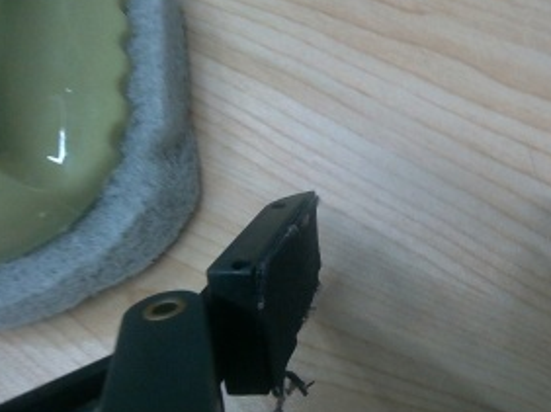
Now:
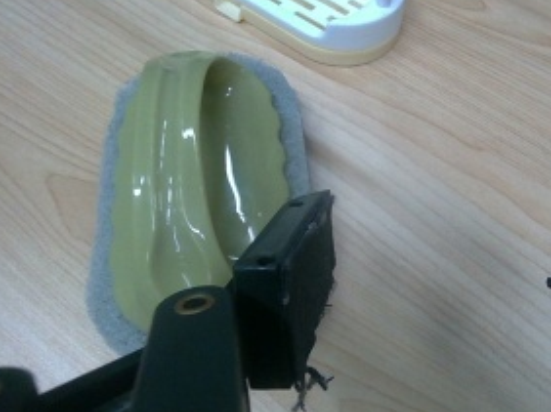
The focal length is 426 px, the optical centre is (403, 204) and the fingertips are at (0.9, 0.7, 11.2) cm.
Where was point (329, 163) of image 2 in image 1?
[219, 53]
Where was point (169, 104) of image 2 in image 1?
out of view
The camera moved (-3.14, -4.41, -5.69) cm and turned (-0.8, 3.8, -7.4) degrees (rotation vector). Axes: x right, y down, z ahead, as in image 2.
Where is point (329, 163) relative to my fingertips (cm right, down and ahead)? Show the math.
Match in image 1: (219, 53)
Lens distortion: small
With the camera's turn undone = (219, 53) rotated by (0.8, -3.8, 7.4) degrees = (206, 16)
Parallax in y = 16 − 163 = -147 px
Pixels from centre = 16 − 204 = -188 px
Depth = (focal length × move down − pixels from centre × move ahead) ÷ parallax = (426 × (-4.41) − (-188) × (-5.69)) ÷ (-147) = (-1878.66 − 1069.72) ÷ (-147) = -2948.38 ÷ (-147) = 20.1 cm
Right of the camera = (x − centre x) × depth ÷ focal length = (329 − 403) × 20.1 ÷ 426 = -3.5 cm
Down from the camera = (y − centre y) × depth ÷ focal length = (163 − 204) × 20.1 ÷ 426 = -1.9 cm
From the fingertips = (right, down, depth) − fingertips = (-3.5, -1.9, 20.1) − (0.9, 0.7, 11.2) = (-4.4, -2.6, 8.9) cm
Would closing now pinch that exact spot? no
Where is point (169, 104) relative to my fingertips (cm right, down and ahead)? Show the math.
Match in image 1: out of view, so can't triangulate
Depth ≈ 13.7 cm
Right of the camera = (x − centre x) × depth ÷ focal length = (169 − 403) × 13.7 ÷ 426 = -7.5 cm
Down from the camera = (y − centre y) × depth ÷ focal length = (104 − 204) × 13.7 ÷ 426 = -3.2 cm
From the fingertips = (right, down, depth) − fingertips = (-7.5, -3.2, 13.7) − (0.9, 0.7, 11.2) = (-8.4, -3.9, 2.5) cm
Would closing now pinch that exact spot? no
